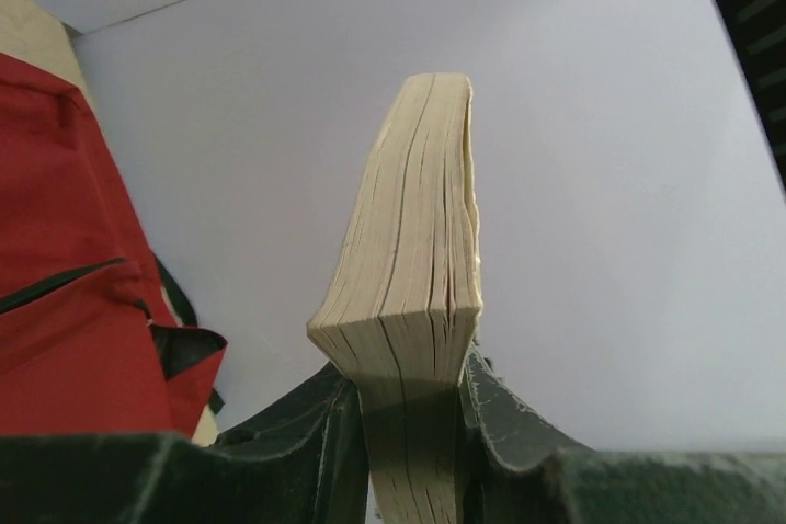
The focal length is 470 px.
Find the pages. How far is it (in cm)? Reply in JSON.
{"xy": [412, 428], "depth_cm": 11.2}
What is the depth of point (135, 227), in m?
0.520
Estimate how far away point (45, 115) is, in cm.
41.6
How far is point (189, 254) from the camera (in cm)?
71.4
